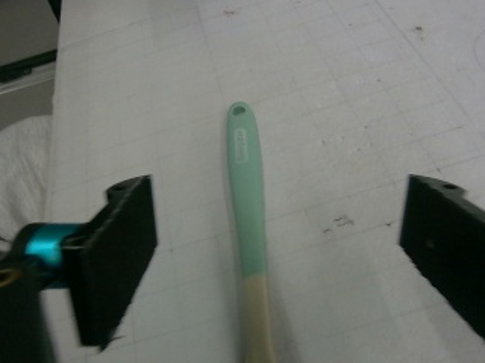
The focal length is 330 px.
To fit around the green handle at pixel 244,155, the fingers should spread 0.017m.
In camera coordinates, the green handle at pixel 244,155 has a depth of 0.184m.
